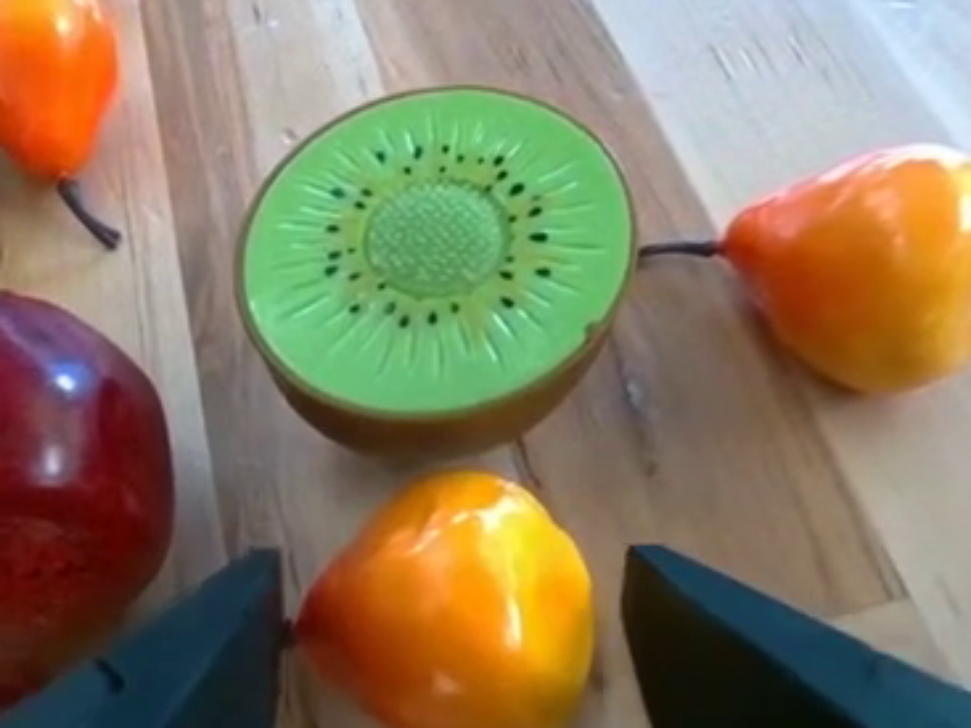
Hey, can you tell me if the orange pear-shaped toy fruit seen at (443, 626) is wider than 20 millimeters?
a) No b) Yes
Answer: b)
From what you can see on screen, is the orange pear-shaped toy fruit seen at (443, 626) up or down from the halved kiwi?
a) down b) up
Answer: a)
